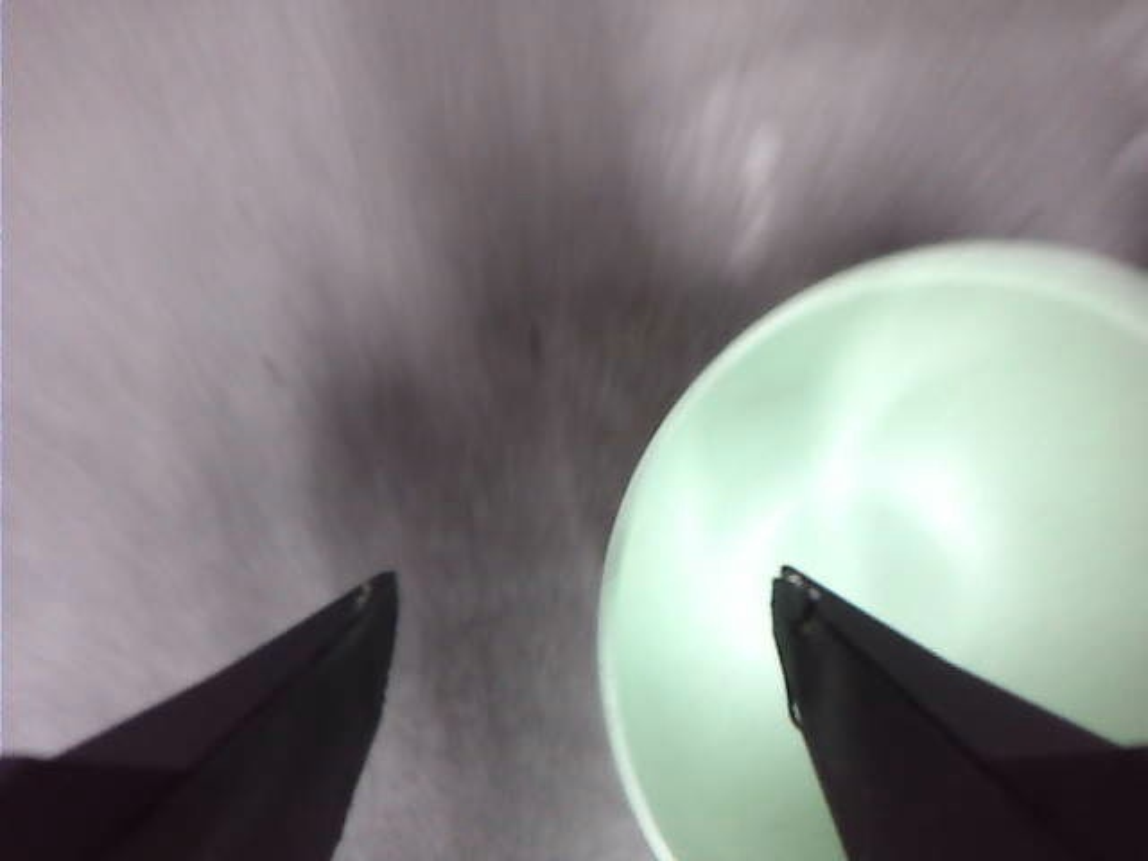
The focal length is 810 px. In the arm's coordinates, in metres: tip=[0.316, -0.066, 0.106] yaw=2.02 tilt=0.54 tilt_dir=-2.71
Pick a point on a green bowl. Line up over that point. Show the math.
Green bowl: pixel (922, 438)
Going straight down, the gripper lands at: (585, 590)
Gap right in the picture ≈ 0.089 m
Gap up in the picture ≈ 0.039 m
Picture right, in the arm's axes = (cos(yaw), sin(yaw)) = (cos(2.02), sin(2.02)) = (-0.434, 0.901)
Picture up, in the arm's axes = (-sin(yaw), cos(yaw)) = (-0.901, -0.434)
Move = gap right · picture right + gap up · picture up = 0.089 · (-0.434, 0.901) + 0.039 · (-0.901, -0.434) = (-0.074, 0.063) m
Goal = tip + move = (0.316, -0.066) + (-0.074, 0.063) = (0.242, -0.003) m
Length of the move = √((-0.074)² + 0.063²) = 0.097 m
Lined up already (within 0.02 m)? 0.097 ≥ 0.02, so no
